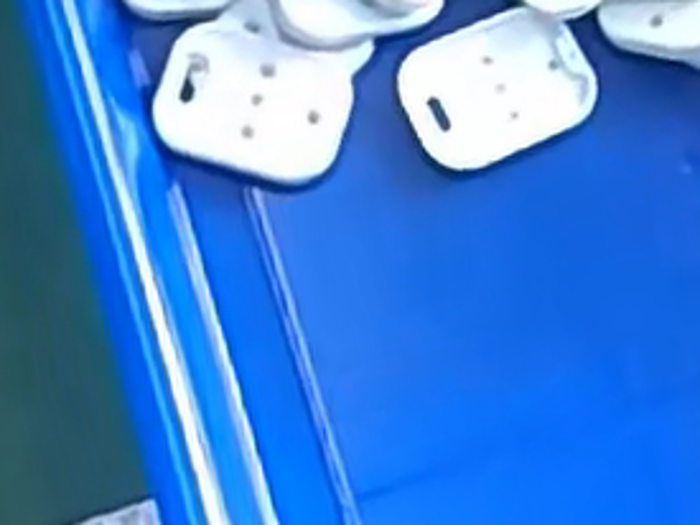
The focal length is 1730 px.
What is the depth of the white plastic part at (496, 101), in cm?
37.4
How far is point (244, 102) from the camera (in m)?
0.36
